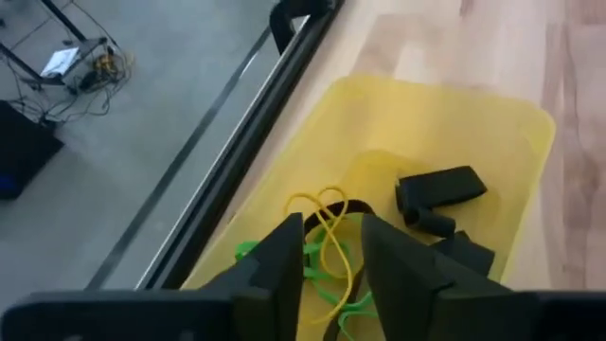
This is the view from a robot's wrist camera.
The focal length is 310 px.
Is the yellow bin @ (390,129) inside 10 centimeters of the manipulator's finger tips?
No

